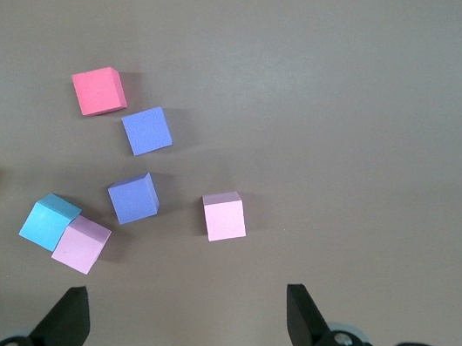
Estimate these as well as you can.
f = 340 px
Looking from the camera, where would a wedge on the pink cube seen at (x=98, y=88) stop it from drifting sideways into the purple block seen at (x=222, y=206), right or left?
a. left
b. right
b

If the light blue block seen at (x=52, y=213) rolls and bumps the purple block seen at (x=222, y=206), does the purple block seen at (x=222, y=206) get pushed left or right as the camera sees it?
a. left
b. right
b

Pulling the light blue block seen at (x=52, y=213) to centre it in the picture: is the leading edge its left or right side?
a. right
b. left
a

Which direction, right or left, in the camera's frame, would you tell someone to slide the gripper so it sits level with the pink cube seen at (x=98, y=88) side to side?
a. left
b. right
a

